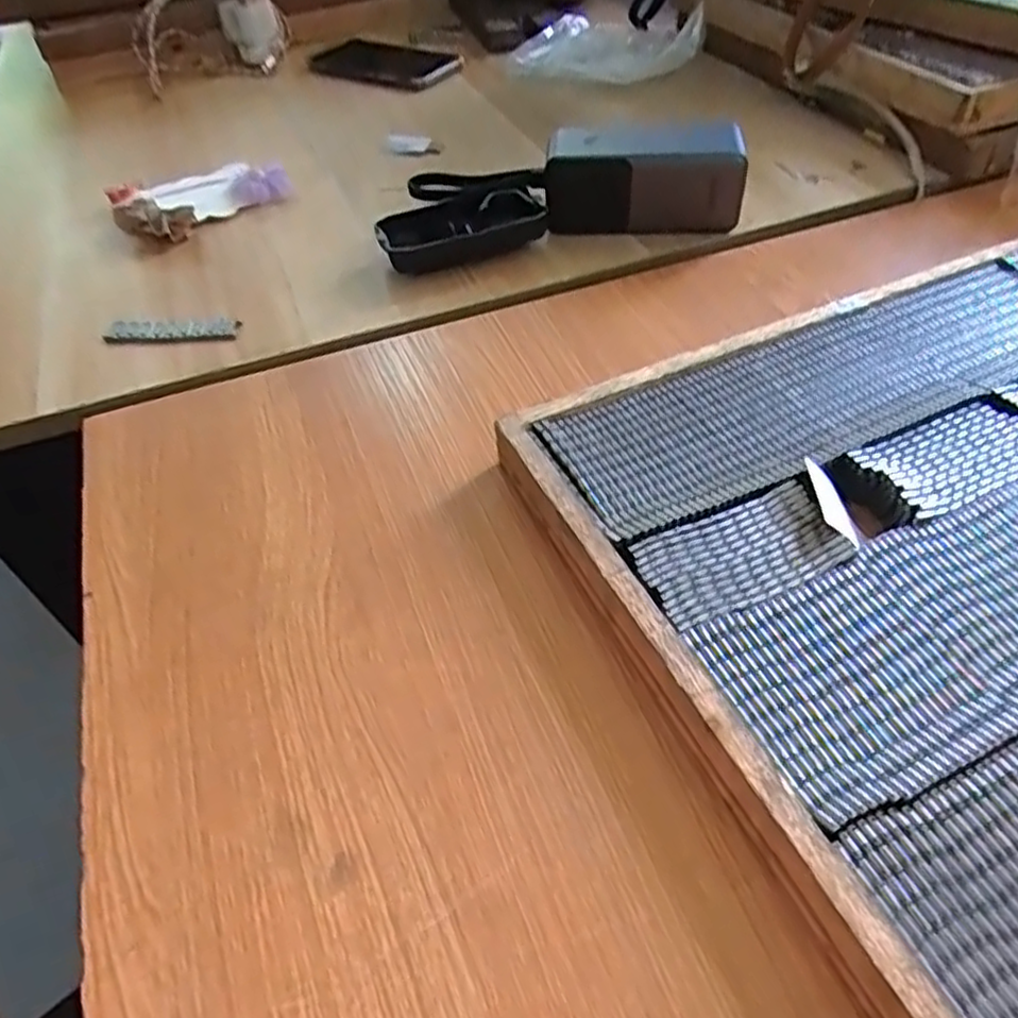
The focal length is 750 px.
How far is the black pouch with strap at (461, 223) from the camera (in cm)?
51.4
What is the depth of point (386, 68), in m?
0.772
